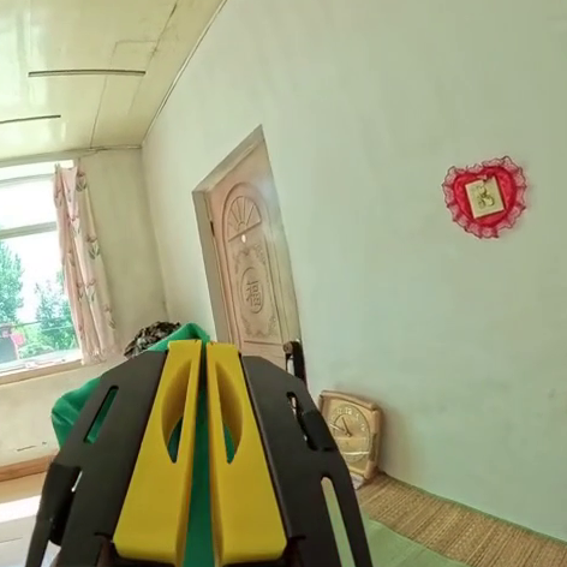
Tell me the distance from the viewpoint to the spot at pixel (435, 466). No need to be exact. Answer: The depth is 1.1 m.
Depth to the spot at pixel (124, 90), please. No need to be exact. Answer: 2.2 m, roughly.
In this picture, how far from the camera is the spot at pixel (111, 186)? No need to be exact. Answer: 2.9 m, roughly.
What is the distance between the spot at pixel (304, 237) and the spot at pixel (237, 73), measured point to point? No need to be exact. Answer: Roughly 1.1 m in a straight line.
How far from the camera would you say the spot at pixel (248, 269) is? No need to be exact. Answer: Roughly 2.1 m.
